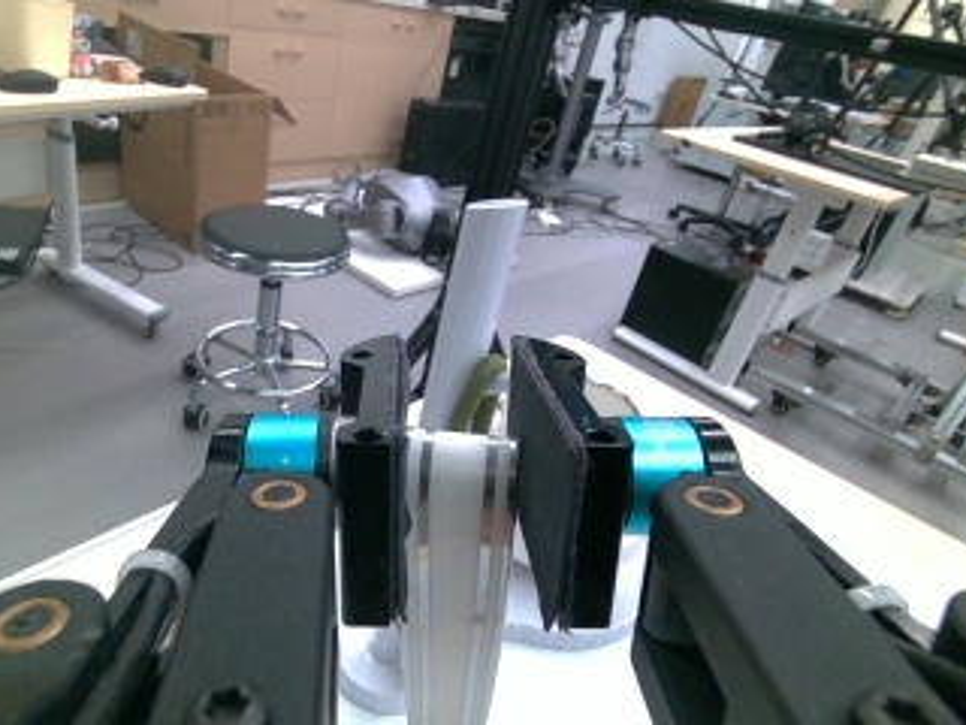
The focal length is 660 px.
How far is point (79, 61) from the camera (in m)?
1.38
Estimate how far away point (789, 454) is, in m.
0.62
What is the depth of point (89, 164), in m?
2.35
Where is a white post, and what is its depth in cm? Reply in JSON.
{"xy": [487, 303], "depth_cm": 22.7}
